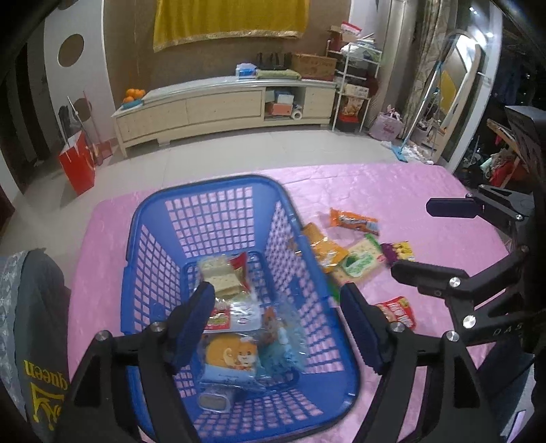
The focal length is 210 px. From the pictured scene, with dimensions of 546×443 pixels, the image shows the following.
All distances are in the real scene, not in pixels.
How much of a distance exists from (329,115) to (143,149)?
60.01 inches

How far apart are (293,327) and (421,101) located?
2061 millimetres

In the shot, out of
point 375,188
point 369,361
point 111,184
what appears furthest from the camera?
point 111,184

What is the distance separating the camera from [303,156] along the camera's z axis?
1.299m

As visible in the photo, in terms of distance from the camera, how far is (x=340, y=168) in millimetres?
489

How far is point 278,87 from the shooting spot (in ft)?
4.261

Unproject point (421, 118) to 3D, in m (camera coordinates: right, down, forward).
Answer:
(1.547, -1.174, 1.594)

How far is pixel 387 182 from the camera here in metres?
0.476

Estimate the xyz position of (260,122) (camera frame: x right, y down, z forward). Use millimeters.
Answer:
(-113, -800, 1432)

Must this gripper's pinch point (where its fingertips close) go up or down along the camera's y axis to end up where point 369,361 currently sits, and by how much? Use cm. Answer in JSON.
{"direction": "down", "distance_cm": 2.1}

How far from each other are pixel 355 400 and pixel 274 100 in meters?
1.660

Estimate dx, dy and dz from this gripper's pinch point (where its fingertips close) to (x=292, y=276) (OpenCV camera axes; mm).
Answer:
(18, 15, 86)

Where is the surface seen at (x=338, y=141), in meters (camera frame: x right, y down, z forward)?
(0.486, -0.686, 1.486)

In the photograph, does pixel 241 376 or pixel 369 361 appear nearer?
pixel 369 361

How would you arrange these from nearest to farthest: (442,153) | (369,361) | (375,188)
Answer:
(369,361) → (375,188) → (442,153)

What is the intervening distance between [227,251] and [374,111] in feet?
6.072

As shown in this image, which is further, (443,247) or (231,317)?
(443,247)

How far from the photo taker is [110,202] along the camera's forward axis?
37.3 cm

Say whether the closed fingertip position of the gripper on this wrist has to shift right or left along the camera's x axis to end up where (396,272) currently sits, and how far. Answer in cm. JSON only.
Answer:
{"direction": "right", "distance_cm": 7.9}

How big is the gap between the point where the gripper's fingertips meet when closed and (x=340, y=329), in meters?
0.065

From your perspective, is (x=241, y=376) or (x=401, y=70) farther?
(x=401, y=70)

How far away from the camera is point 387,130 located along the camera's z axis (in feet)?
4.938

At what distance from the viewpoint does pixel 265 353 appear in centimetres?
18.9

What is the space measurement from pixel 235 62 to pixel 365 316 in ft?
6.001

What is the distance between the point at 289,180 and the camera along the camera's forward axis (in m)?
0.442

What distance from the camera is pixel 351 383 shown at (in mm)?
112

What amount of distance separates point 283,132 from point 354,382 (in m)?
1.611
